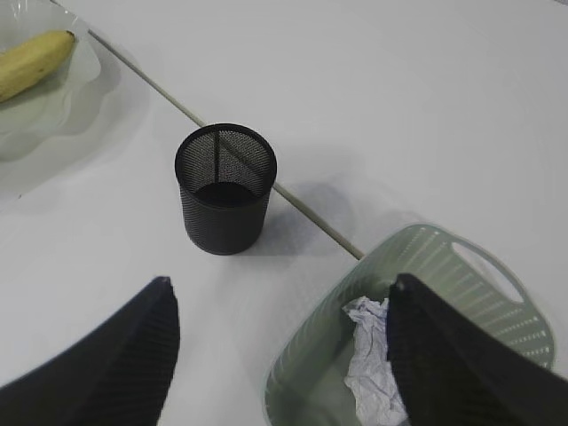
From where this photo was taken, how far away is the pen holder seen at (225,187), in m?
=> 0.444
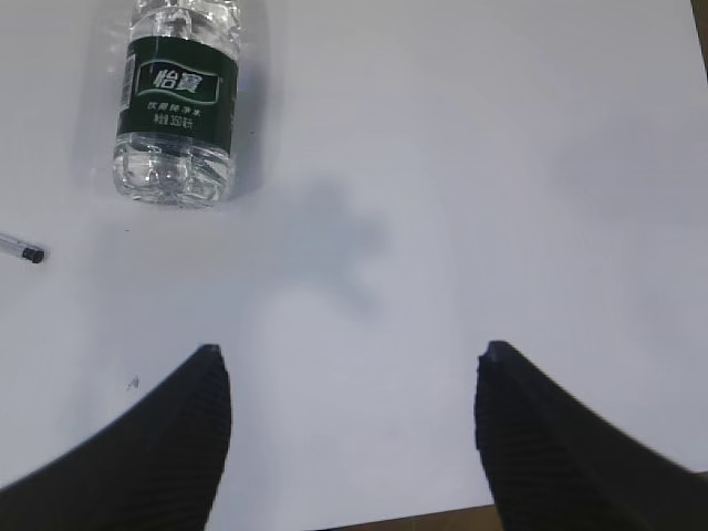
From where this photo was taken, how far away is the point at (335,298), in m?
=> 0.336
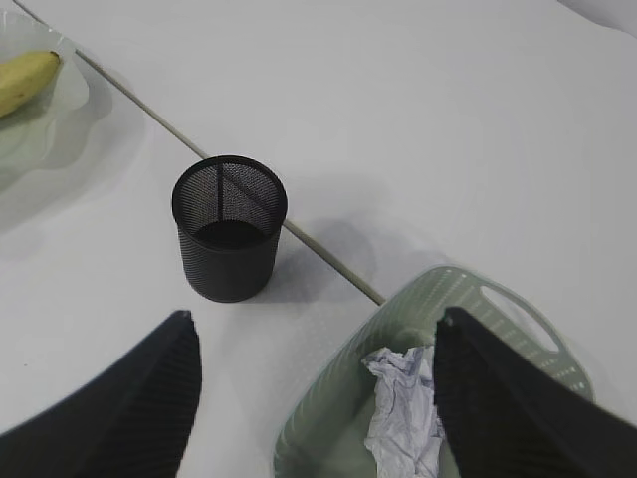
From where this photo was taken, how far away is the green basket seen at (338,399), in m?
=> 0.369
